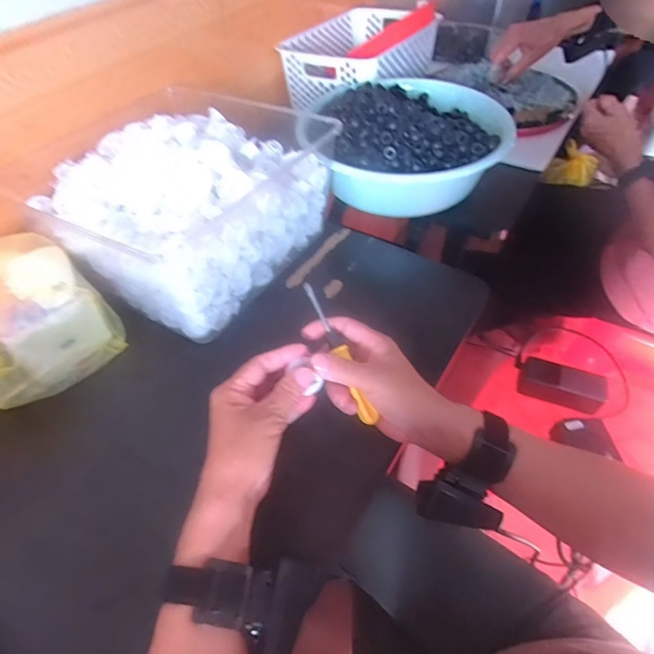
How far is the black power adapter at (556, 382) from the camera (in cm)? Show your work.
Endpoints: (518, 372), (607, 398)
True size: about 15.5 cm
Size in pixels = sqrt((607 - 518)^2 + (398 - 372)^2) = 93 px
Focal length: about 430 px
Depth = focal length * true size / size in pixels = 430 * 15.5 / 93 = 71.7 cm
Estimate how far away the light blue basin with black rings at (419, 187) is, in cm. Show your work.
Endpoints: (297, 138), (515, 138)
True size: about 31.6 cm
Size in pixels = 515 - 297 = 218 px
Depth = focal length * true size / size in pixels = 430 * 31.6 / 218 = 62.3 cm
